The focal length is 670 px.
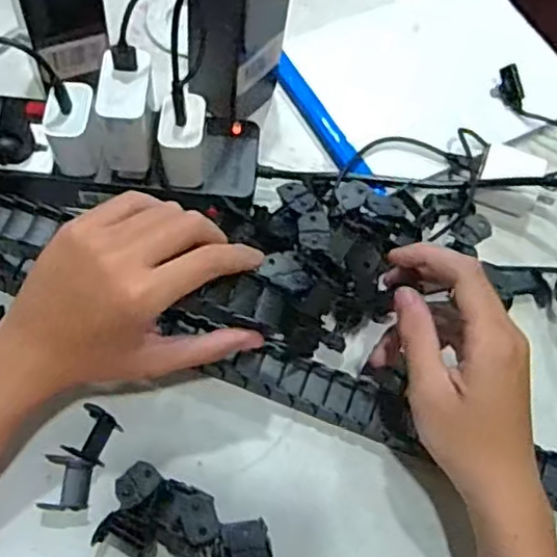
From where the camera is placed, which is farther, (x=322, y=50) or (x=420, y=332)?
(x=322, y=50)

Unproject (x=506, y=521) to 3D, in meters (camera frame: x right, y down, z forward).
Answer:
(0.113, 0.121, 0.335)

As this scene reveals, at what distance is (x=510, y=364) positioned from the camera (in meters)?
0.340

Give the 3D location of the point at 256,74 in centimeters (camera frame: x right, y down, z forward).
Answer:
(-1.7, -14.7, 49.8)

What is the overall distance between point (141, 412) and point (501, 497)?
215 mm

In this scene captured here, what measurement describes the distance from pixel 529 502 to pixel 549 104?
13.58 inches

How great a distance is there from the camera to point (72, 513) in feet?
1.260

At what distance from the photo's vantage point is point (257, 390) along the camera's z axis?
0.420 m

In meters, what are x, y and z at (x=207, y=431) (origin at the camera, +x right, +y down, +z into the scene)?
(-0.045, 0.097, 0.417)

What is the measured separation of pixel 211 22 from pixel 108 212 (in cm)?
23.5

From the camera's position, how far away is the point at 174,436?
413 mm

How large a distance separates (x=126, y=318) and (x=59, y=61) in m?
0.238

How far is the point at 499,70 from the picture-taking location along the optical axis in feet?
1.869

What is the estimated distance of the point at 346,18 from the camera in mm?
575

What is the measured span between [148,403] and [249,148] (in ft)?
0.631

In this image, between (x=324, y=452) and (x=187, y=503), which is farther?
(x=324, y=452)

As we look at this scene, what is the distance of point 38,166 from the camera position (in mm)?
455

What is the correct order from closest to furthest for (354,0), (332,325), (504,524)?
(504,524) → (332,325) → (354,0)

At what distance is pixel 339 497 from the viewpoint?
16.02 inches

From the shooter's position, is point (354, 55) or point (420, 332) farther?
point (354, 55)

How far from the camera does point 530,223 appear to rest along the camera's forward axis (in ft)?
1.715

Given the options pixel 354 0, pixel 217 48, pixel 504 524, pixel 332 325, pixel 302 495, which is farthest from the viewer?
pixel 354 0

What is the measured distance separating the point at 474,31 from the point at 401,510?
0.395 meters
